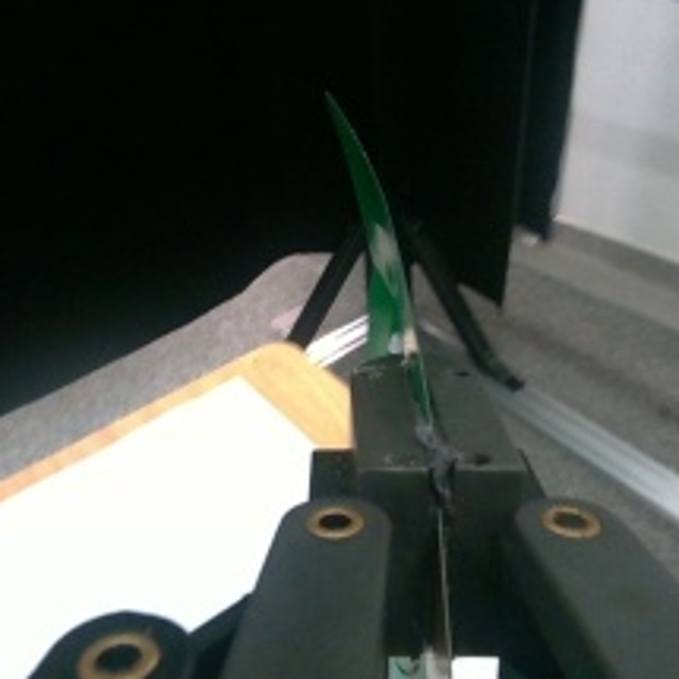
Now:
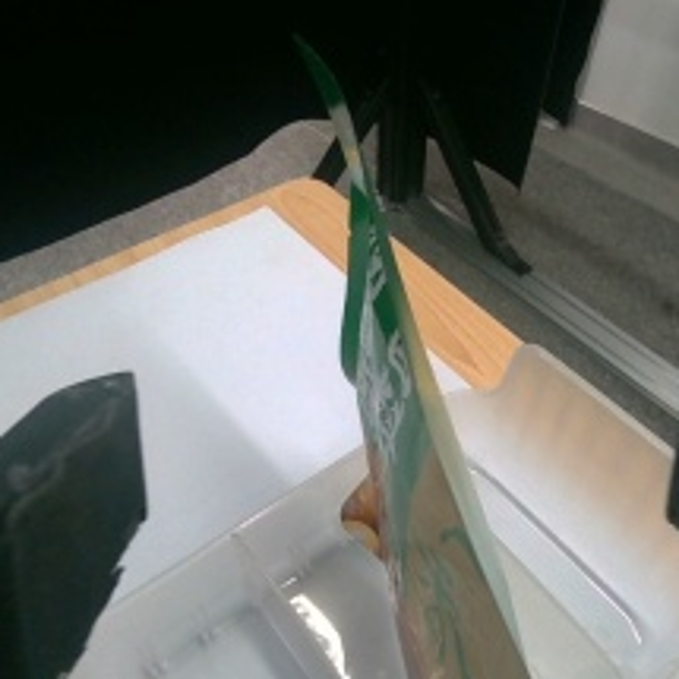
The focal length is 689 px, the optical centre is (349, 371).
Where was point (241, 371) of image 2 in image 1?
[211, 554]
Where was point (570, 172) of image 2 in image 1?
[554, 285]
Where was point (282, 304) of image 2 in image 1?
[252, 479]
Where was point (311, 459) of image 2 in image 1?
hidden
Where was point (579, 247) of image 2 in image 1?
[570, 359]
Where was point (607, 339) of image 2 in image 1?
[607, 450]
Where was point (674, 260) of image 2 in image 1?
[665, 365]
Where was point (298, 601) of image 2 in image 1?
out of view
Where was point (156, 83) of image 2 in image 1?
[151, 235]
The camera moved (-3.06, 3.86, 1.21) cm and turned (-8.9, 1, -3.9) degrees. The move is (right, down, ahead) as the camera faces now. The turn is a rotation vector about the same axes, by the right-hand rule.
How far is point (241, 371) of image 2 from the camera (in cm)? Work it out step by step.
Match in image 1: (211, 554)
Lens distortion: small
Without the rotation = (211, 554) rotated by (8.9, -1, 3.9) degrees = (194, 434)
Shift in y = 434 − 371 = 63 px
Pixels from centre = 434 − 371 = 63 px
Depth = (focal length × move down − pixels from centre × move ahead) ÷ shift = (689 × 3.86 − 63 × 1.21) ÷ 63 = (2659.54 − 76.23) ÷ 63 = 2583.31 ÷ 63 = 41.0 cm
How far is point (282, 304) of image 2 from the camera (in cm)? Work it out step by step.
Match in image 1: (252, 479)
Lens distortion: small
Without the rotation = (252, 479) rotated by (8.9, -1, 3.9) degrees = (237, 364)
Shift in y = 364 − 304 = 60 px
Pixels from centre = 364 − 371 = -7 px
Depth = (focal length × move down − pixels from centre × move ahead) ÷ shift = (689 × 3.86 − (-7) × 1.21) ÷ 60 = (2659.54 − (-8.47)) ÷ 60 = 2668.01 ÷ 60 = 44.5 cm
